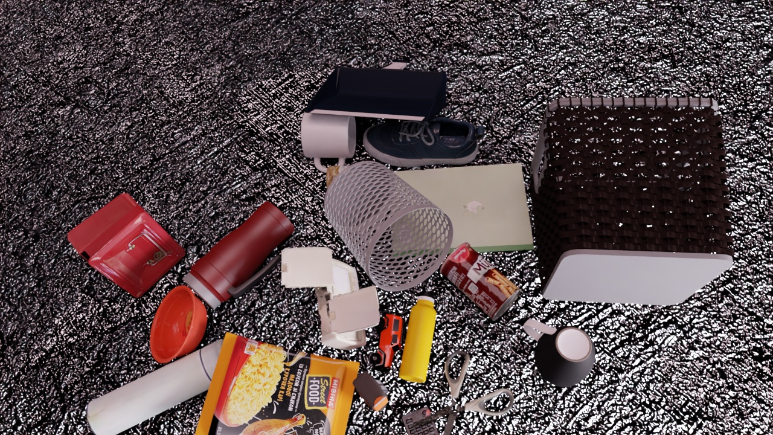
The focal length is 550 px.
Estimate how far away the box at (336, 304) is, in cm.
86.4
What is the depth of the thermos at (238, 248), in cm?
98.3
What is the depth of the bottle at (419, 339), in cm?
90.7
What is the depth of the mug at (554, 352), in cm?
84.9
